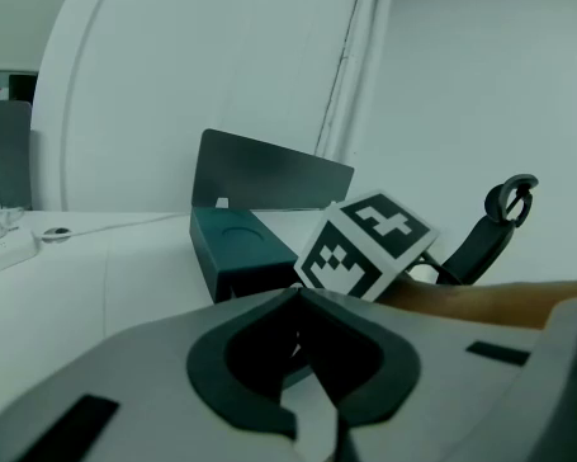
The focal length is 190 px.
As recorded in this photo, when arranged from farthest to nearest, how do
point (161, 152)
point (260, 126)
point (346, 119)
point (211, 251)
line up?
point (346, 119) → point (260, 126) → point (161, 152) → point (211, 251)

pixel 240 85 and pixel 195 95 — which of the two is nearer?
pixel 195 95

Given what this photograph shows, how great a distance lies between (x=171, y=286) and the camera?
30.4 cm

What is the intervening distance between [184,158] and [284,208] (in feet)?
1.405

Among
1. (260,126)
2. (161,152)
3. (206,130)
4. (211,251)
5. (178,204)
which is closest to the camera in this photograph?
(211,251)

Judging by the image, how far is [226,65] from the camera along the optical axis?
46.6 centimetres

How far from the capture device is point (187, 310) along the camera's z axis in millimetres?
274

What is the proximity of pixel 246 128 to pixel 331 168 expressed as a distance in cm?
43.4

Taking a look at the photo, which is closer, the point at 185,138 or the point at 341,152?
the point at 185,138

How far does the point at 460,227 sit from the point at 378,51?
43.63 inches

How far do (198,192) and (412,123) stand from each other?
1.080 metres

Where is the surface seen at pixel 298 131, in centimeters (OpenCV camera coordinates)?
(4.4, -45.0, 78.8)

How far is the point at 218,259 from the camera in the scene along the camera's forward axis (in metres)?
0.292

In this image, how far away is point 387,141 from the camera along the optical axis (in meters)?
0.921

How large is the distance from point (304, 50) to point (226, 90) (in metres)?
0.421

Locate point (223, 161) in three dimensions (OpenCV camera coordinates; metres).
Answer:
(-0.195, -0.201, 0.530)

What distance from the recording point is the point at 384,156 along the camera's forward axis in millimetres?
950

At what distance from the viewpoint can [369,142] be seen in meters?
0.989

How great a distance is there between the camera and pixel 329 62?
0.694 meters

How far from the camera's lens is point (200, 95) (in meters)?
0.477

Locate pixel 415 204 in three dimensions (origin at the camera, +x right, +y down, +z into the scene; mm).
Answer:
(667, -117, 885)

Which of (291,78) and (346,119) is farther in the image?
(346,119)

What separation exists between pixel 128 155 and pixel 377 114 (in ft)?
3.942
